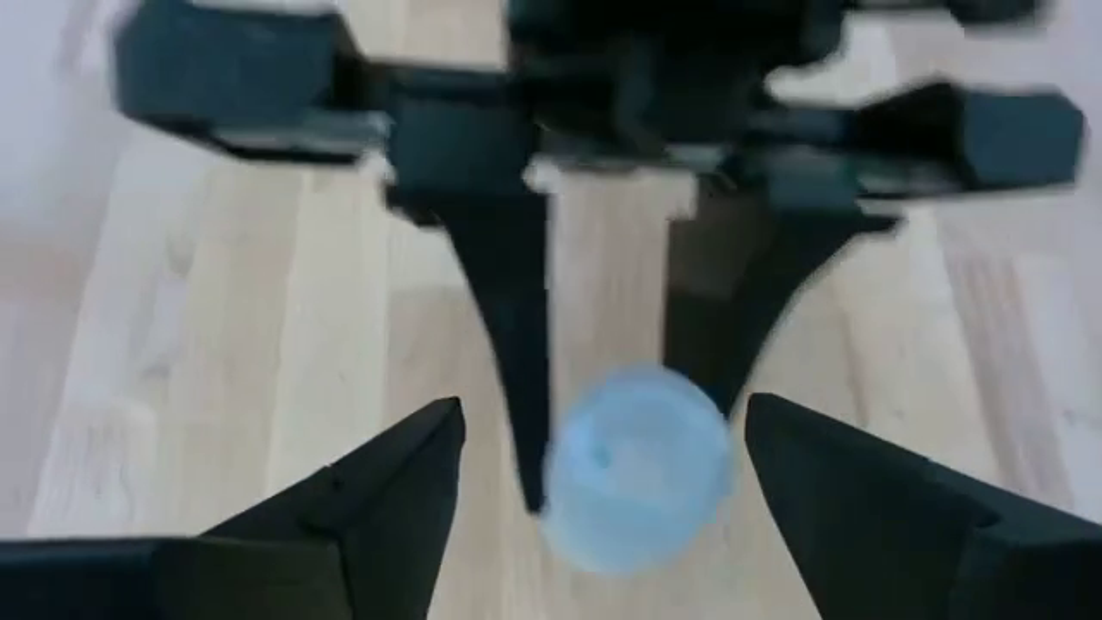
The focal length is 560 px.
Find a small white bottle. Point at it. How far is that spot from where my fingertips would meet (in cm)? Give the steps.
Where the fingertips would meet: at (607, 413), depth ~ 11.0 cm
Small white bottle: at (641, 457), depth ~ 9.4 cm
Ahead = object depth - fingertip depth = 9.4 - 11.0 = -1.6 cm
Right of the fingertips ~ 0.4 cm
Down from the fingertips ~ 0.5 cm
Straight-line distance = sqrt(ahead**2 + right**2 + down**2) = sqrt((-1.6)**2 + 0.4**2 + 0.5**2) = 1.7 cm
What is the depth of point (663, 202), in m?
0.242
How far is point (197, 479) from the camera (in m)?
0.219
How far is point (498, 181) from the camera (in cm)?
9.8
